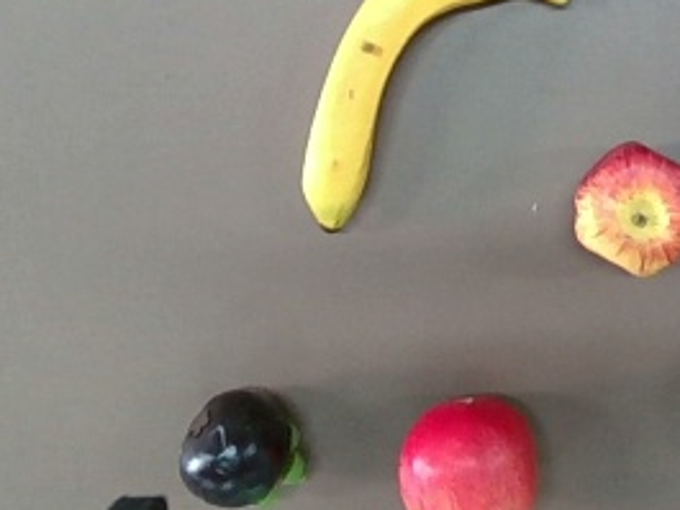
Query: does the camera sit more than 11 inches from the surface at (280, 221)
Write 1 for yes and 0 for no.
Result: 1
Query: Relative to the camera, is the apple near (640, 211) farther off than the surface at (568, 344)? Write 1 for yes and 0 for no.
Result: 0
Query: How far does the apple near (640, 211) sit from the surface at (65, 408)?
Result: 14.3 inches.
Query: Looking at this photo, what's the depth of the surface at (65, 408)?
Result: 25.3 inches.
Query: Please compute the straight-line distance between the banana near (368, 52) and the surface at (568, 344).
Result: 7.9 inches.
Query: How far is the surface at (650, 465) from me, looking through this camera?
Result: 22.5 inches.
